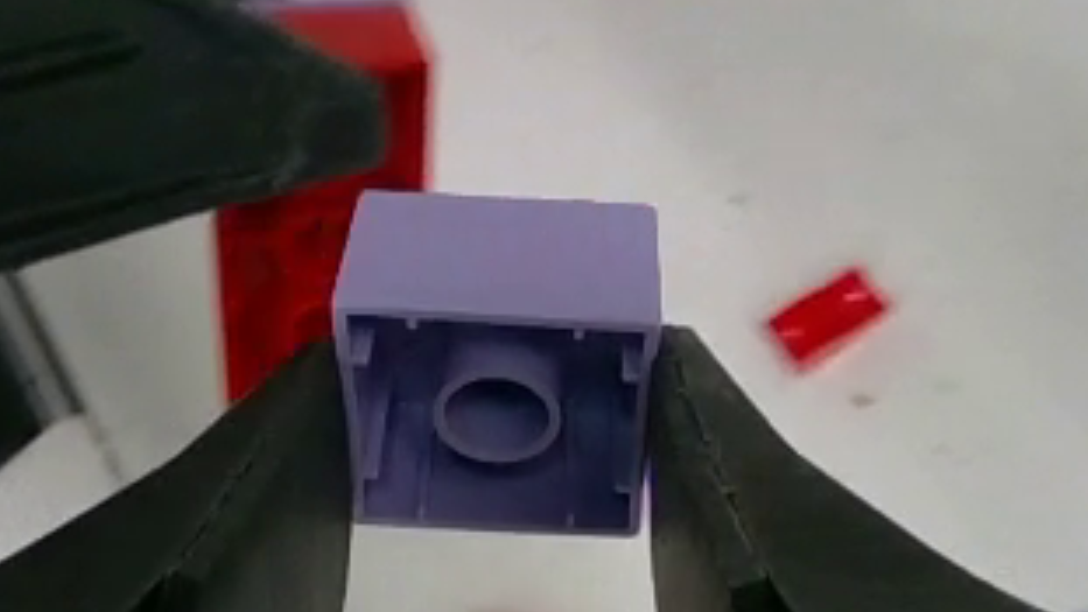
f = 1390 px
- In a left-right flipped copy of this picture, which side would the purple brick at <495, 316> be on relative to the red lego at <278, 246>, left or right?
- Left.
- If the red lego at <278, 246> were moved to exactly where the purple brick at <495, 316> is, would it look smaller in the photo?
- No.
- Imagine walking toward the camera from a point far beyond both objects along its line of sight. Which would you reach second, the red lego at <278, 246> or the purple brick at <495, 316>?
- The purple brick.
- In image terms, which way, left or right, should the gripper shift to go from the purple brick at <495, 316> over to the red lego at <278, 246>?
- Left.
